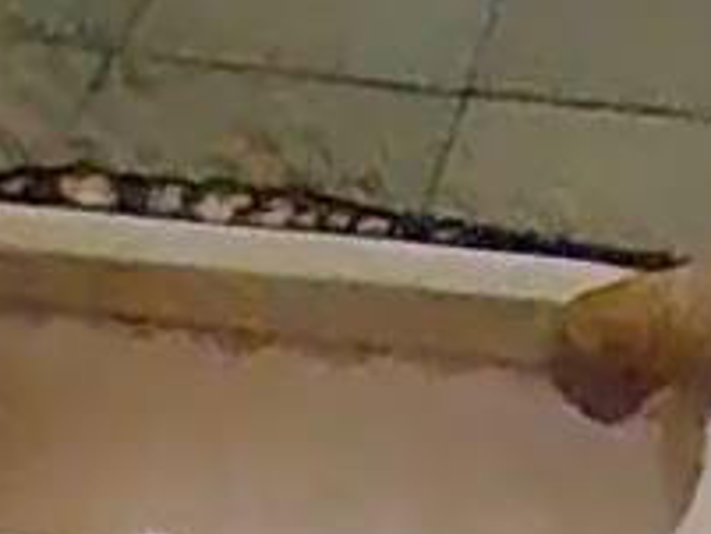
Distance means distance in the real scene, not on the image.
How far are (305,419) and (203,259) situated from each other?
0.332ft

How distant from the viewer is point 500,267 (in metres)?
1.007

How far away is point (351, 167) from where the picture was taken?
3.574 feet

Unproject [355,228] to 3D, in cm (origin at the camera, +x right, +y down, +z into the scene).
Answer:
(0.0, -2.0, 102.6)

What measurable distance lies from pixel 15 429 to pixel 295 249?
19.7 cm

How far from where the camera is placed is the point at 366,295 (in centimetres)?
101.5

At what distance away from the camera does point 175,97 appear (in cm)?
110.1

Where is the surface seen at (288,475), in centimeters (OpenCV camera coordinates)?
(-3.5, 10.8, 107.8)

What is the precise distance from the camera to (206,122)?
43.39 inches

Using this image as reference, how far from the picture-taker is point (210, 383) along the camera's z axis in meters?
1.062

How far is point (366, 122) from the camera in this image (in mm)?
1066

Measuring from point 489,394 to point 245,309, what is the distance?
0.131 meters

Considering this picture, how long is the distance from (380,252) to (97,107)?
0.210 metres

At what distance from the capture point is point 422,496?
3.451 feet

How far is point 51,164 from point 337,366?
0.196 meters

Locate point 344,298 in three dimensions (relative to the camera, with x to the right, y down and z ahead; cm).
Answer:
(-0.5, 1.6, 101.9)

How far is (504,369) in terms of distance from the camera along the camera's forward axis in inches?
39.88

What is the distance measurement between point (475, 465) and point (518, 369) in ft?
0.209
